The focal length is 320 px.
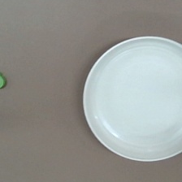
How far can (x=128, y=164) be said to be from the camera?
52.9cm

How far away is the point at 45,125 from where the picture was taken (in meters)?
0.53

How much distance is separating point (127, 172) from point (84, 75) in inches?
7.11

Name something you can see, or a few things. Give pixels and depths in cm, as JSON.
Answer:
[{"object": "beige plate", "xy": [148, 97], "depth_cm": 49.6}]

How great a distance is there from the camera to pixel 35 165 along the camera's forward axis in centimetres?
55.0

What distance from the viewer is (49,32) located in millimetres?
496

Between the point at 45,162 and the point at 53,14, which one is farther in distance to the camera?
the point at 45,162

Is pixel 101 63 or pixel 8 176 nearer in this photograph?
pixel 101 63

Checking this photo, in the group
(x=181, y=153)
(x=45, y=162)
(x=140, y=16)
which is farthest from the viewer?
(x=45, y=162)

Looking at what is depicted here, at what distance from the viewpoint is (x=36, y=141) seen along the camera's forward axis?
539mm

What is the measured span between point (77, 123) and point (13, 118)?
107 mm

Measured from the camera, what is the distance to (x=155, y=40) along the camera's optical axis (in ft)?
1.50

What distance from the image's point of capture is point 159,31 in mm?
475

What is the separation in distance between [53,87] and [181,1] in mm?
241

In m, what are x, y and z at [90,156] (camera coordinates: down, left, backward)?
(0.110, 0.000, -0.534)

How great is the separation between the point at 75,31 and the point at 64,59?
0.05 m

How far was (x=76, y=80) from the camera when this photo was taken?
508mm

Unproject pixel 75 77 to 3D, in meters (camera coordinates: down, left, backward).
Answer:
(-0.021, 0.024, -0.507)
